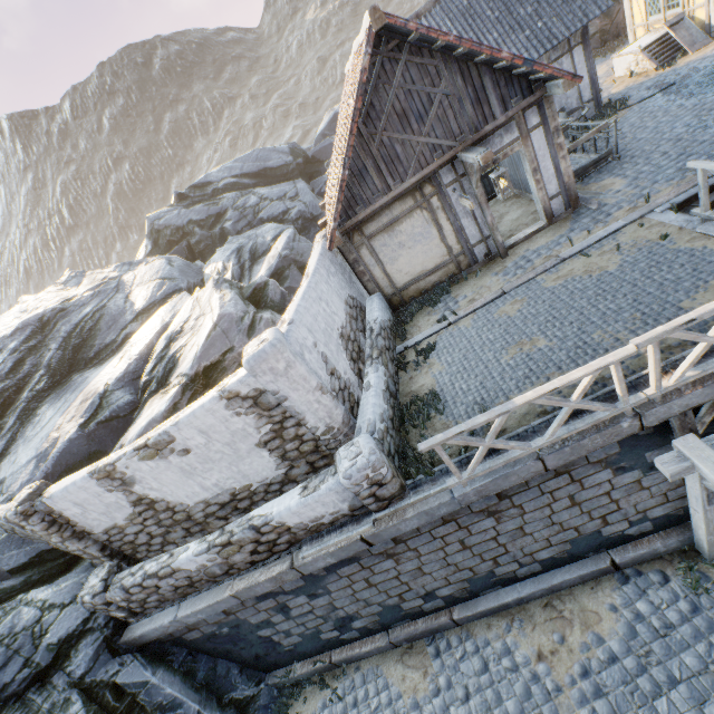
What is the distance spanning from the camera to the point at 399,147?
8094mm

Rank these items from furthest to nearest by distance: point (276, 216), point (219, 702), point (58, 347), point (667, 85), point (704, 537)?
point (276, 216) → point (58, 347) → point (667, 85) → point (219, 702) → point (704, 537)

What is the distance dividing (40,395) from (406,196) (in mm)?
15683

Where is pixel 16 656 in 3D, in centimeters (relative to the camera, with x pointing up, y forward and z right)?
(-567, 676, -645)

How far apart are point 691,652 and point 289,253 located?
16900mm

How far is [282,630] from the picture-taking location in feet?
24.8

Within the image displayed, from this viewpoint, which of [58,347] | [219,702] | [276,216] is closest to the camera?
[219,702]

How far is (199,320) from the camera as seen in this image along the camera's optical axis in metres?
11.2

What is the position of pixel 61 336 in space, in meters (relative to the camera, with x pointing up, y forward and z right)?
(0.91, 15.69, -12.97)

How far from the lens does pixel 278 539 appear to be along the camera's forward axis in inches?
255

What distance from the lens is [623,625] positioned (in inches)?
234

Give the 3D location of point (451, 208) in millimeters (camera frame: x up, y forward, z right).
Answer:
(3807, 9125, 2410)

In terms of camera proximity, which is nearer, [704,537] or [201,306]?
[704,537]

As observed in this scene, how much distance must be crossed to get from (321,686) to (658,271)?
10.7 m

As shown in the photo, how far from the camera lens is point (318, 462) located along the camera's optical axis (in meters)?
6.81

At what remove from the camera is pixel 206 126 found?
256 ft

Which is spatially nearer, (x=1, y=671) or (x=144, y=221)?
(x=1, y=671)

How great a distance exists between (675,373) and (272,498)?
7001mm

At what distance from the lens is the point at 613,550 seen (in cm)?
639

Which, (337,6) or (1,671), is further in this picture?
(337,6)

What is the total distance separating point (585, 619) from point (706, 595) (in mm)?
1854

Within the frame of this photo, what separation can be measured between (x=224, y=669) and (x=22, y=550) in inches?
219

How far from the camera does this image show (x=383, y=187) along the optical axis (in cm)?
849
